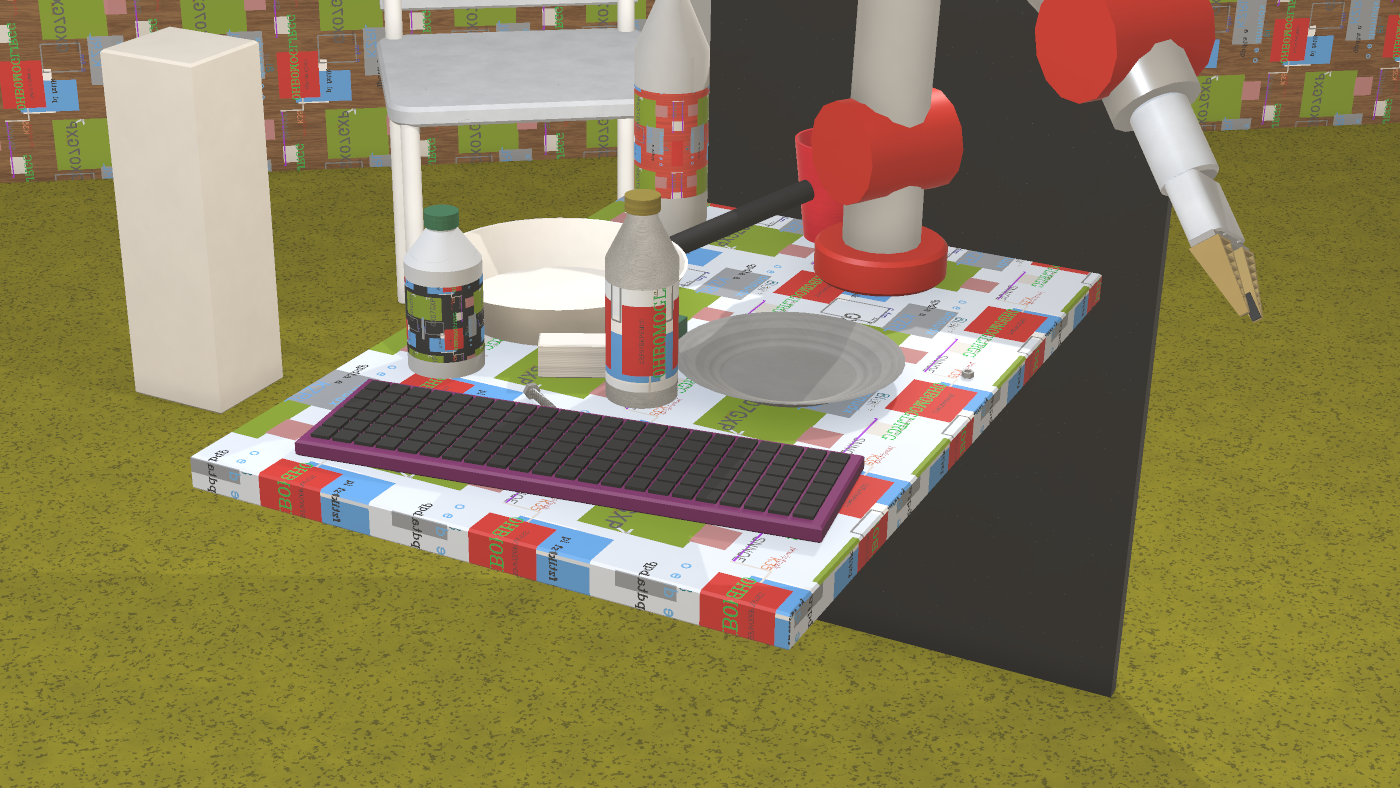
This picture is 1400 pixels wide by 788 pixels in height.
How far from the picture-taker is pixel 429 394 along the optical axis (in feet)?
5.71

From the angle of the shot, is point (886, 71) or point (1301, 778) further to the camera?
point (1301, 778)

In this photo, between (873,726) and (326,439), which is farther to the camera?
(873,726)

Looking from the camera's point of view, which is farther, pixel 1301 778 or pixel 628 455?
pixel 1301 778

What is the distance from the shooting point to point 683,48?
2.06m

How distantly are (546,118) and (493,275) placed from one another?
1.09m

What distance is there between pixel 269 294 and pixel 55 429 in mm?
374

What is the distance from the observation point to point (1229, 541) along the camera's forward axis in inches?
111.56

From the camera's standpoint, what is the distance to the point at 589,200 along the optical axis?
405.8 cm

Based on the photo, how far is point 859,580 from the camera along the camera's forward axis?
8.449 ft

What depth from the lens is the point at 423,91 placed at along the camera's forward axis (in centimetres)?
310.5

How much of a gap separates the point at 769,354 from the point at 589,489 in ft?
1.05

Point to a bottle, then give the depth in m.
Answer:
[641,308], 1.717 m

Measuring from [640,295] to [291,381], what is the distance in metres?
1.66

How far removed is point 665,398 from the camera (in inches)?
69.30

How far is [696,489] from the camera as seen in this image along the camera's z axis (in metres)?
1.58

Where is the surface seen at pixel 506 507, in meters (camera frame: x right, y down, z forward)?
(-0.147, 0.086, 1.590)

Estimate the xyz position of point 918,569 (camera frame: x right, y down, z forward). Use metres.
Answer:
(0.265, 0.213, 2.530)
